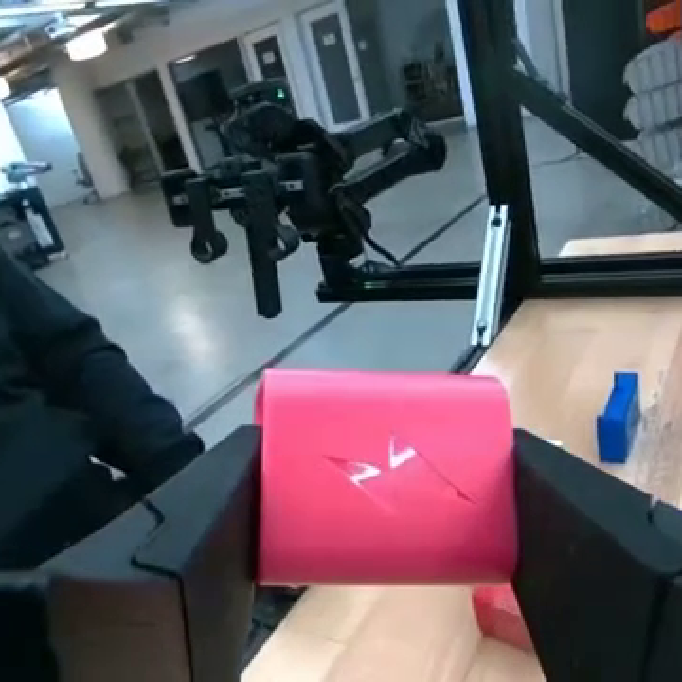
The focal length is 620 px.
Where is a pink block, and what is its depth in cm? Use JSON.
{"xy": [385, 444], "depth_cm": 9.3}
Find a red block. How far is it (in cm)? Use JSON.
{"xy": [495, 607], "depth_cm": 29.8}
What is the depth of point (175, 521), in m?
0.069
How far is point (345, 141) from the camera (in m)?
0.780
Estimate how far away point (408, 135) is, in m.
0.901
